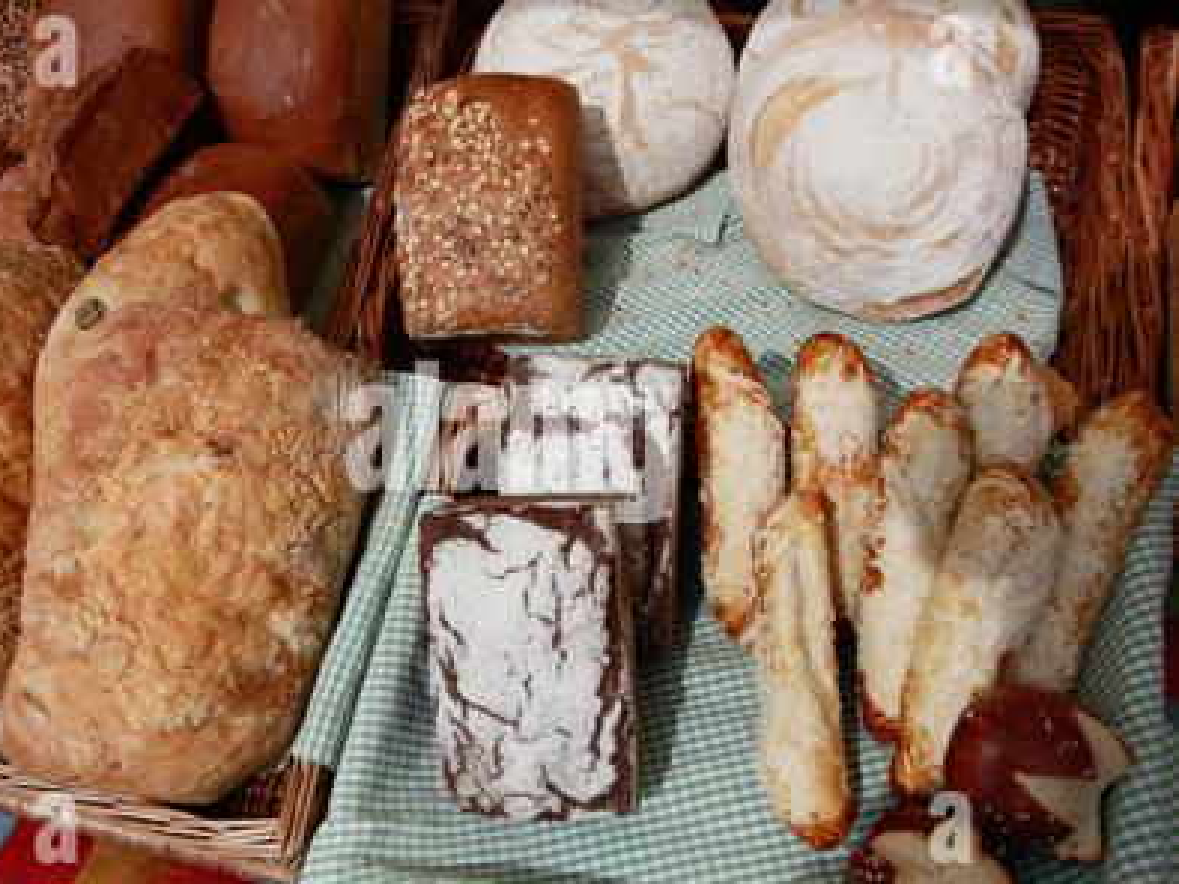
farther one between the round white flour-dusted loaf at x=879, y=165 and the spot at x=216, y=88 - the spot at x=216, y=88
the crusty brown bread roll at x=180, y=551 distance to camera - 1.1 m
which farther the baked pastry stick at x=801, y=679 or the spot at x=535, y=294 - the spot at x=535, y=294
